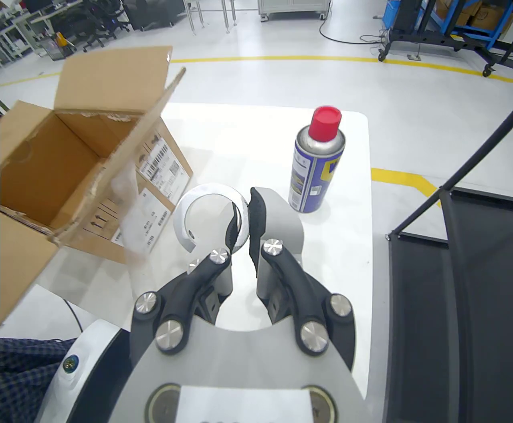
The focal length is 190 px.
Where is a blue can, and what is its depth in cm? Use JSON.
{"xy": [319, 143], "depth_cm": 23.4}
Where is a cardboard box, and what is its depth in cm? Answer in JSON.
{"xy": [61, 158], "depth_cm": 43.1}
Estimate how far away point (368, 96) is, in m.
1.511
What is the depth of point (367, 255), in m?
0.315
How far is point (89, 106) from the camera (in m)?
0.355
